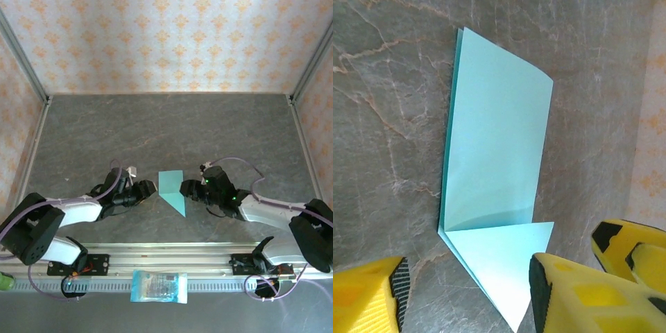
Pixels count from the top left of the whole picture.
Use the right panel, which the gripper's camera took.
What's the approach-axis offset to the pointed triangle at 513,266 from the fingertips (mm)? 70
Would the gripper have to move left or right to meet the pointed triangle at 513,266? right
